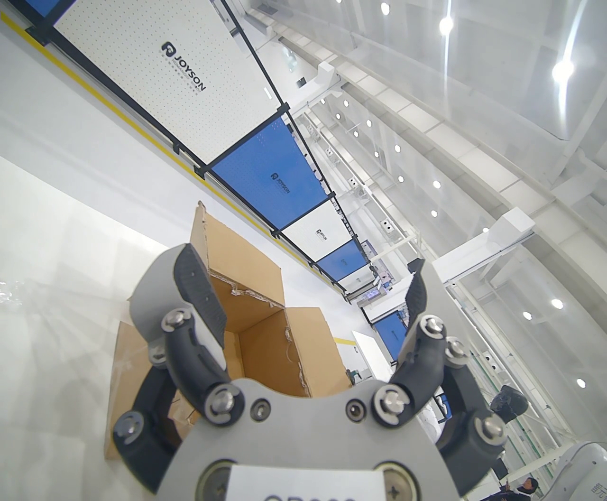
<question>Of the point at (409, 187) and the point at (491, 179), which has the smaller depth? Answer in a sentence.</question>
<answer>That's the point at (491, 179).</answer>
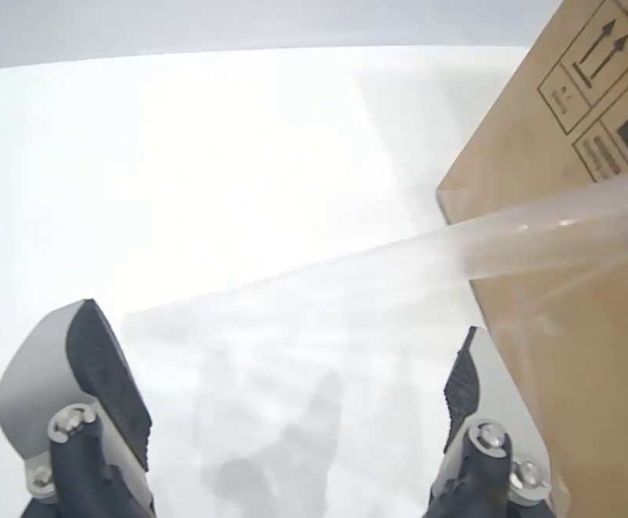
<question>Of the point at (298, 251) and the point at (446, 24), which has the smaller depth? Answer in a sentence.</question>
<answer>That's the point at (298, 251).</answer>
